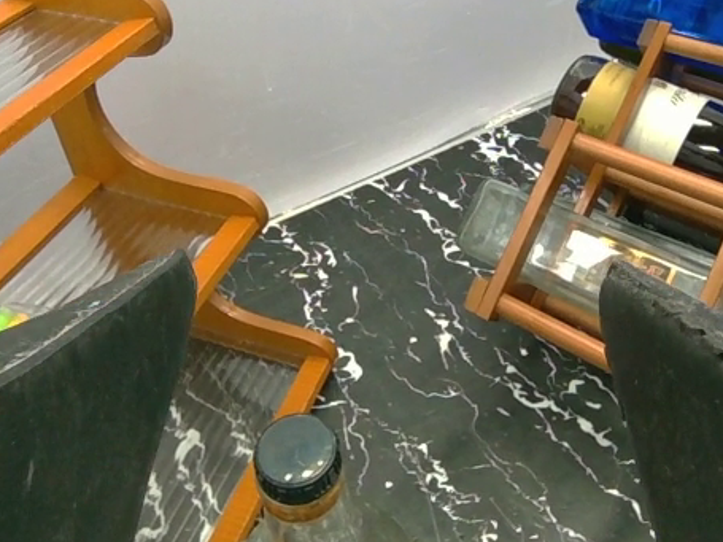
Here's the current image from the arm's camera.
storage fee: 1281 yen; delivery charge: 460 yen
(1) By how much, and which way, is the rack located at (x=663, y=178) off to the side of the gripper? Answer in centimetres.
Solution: right: 14.4
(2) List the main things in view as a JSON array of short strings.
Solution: ["tiered shelf", "bottle rack", "dark bottle with a pale label", "clear bottle lying on its side", "blue bottle", "bottle with a black cap", "countertop", "wall", "gripper fingers"]
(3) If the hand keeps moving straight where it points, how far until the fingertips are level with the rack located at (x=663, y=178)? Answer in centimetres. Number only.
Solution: 16.3
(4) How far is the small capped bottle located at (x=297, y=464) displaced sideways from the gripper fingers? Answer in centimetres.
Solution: left: 3.1
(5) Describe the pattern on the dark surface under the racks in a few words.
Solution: White marble-like veins on black
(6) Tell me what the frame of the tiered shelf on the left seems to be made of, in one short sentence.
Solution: It seems to be made of orange-brown wood.
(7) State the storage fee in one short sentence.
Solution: The storage fee is 1281 yen.
